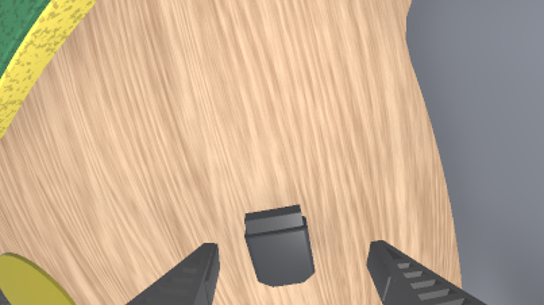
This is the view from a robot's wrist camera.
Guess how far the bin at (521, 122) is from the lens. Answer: It's about 5.9 centimeters away.
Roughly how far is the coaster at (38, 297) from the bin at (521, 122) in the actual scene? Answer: Roughly 28.1 centimeters.
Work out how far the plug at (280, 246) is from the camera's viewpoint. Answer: Its depth is about 12.8 centimeters.
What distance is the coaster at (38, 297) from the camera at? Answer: That's 16.1 centimeters.
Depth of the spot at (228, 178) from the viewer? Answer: It's roughly 13.1 centimeters from the lens.
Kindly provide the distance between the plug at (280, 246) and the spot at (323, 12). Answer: About 9.8 centimeters, straight-line.
